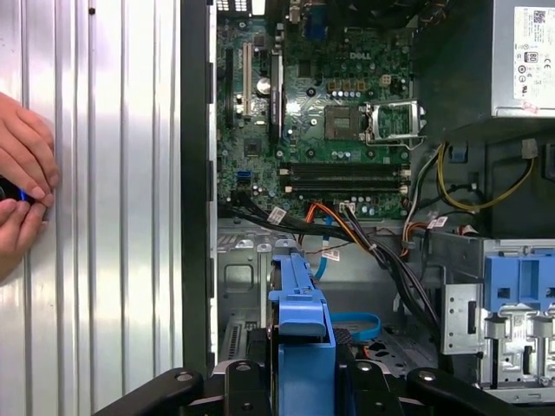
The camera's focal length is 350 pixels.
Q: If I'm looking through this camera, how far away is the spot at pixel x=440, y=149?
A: Its depth is about 0.422 m.
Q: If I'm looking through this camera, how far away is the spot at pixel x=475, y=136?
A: Its depth is about 0.386 m.
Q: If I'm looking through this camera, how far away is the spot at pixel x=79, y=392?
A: Its depth is about 0.439 m.
